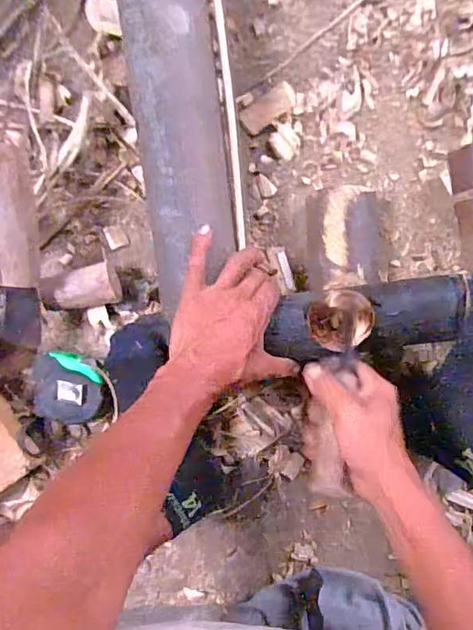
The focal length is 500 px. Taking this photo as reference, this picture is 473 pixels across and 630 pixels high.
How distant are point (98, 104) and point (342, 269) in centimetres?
30.4

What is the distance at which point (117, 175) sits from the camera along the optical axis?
62.0 centimetres

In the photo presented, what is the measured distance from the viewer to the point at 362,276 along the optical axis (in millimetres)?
560

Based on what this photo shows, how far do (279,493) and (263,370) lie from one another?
195 millimetres

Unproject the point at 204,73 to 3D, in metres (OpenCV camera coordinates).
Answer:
(-0.025, -0.222, 0.558)

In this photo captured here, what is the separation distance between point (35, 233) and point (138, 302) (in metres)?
0.122

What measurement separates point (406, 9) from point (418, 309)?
13.60 inches

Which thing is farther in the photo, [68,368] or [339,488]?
[68,368]

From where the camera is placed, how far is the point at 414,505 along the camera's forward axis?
0.381 meters

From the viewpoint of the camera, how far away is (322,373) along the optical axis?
45.9 centimetres

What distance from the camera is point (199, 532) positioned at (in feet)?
1.980

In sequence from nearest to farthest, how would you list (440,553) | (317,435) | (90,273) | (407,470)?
(440,553), (407,470), (317,435), (90,273)

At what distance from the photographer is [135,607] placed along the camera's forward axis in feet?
1.885

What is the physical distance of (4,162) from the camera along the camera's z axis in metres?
0.532

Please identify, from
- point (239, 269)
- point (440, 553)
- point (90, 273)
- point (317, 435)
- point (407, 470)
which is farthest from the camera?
point (90, 273)

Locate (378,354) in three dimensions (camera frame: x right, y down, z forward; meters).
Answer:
(0.154, 0.046, 0.531)

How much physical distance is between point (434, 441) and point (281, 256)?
0.275 meters

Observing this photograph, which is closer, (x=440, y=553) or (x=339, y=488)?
(x=440, y=553)

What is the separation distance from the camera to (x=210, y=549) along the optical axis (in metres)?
0.599

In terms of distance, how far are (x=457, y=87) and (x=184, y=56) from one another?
31.6 centimetres

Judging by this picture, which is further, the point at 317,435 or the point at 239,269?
the point at 239,269

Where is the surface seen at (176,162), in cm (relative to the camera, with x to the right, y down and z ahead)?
(-5.2, -13.3, 52.2)

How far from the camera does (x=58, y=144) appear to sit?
24.44 inches
